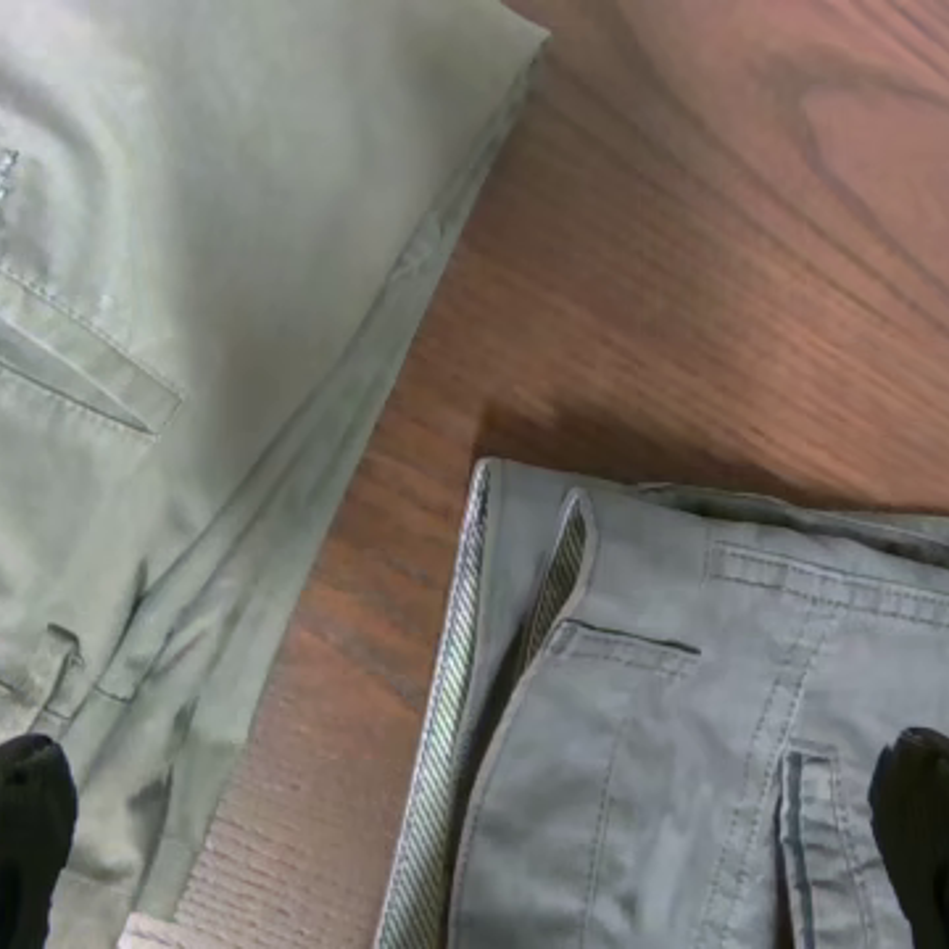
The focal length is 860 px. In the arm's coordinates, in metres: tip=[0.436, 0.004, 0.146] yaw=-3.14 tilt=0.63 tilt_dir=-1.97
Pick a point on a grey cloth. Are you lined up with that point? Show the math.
Grey cloth: at (707, 641)
Going straight down, the gripper lands at: (323, 651)
Error right in the picture: about 0.112 m
Error up in the picture: about 0.003 m
Picture right, in the arm's axes = (cos(yaw), sin(yaw)) = (cos(-3.14), sin(-3.14)) = (-1.000, -0.002)
Picture up, in the arm's axes = (-sin(yaw), cos(yaw)) = (0.002, -1.000)
Move = error right * picture right + error up * picture up = 0.112 * (-1.000, -0.002) + 0.003 * (0.002, -1.000) = (-0.112, -0.003) m
Goal = tip + move = (0.436, 0.004) + (-0.112, -0.003) = (0.324, 0.001) m
Distance to move = sqrt((-0.112)^2 + (-0.003)^2) = 0.112 m
Lined up (within 0.02 m)? 0.112 >= 0.02, so no
